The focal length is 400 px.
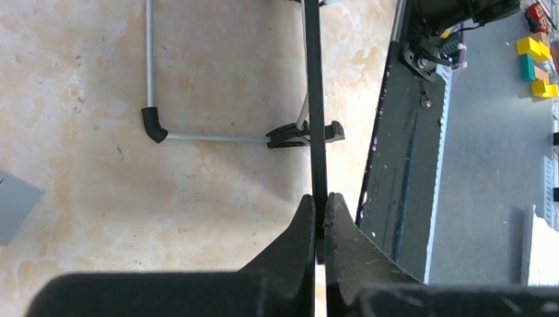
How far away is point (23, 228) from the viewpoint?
0.24 metres

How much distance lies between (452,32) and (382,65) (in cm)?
17.5

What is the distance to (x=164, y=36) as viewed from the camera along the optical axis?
30.8cm

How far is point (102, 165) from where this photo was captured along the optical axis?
271 millimetres

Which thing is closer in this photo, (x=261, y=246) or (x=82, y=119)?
(x=82, y=119)

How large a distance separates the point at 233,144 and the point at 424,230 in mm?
267

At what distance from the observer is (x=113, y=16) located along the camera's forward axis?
0.947ft

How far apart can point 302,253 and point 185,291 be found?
0.192 feet

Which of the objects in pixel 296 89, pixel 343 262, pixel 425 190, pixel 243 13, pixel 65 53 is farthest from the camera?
pixel 425 190

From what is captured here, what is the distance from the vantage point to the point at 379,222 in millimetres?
422

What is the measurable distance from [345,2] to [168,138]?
267 mm

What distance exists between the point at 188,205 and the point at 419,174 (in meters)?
0.29

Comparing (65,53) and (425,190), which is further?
(425,190)

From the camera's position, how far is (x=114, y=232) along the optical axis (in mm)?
270

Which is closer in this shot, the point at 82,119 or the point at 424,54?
the point at 82,119

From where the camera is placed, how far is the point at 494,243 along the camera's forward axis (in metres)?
0.56

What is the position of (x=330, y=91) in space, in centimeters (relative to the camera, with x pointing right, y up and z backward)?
(5.3, 6.9, -40.7)

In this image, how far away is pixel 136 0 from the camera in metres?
0.30

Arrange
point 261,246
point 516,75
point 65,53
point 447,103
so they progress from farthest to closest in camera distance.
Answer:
point 516,75, point 447,103, point 261,246, point 65,53

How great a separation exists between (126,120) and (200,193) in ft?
0.24

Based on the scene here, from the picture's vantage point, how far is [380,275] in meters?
0.08

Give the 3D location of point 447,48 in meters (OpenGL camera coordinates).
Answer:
(0.241, 0.158, -0.545)

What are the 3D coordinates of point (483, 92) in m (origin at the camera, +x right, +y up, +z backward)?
(0.333, 0.107, -0.613)
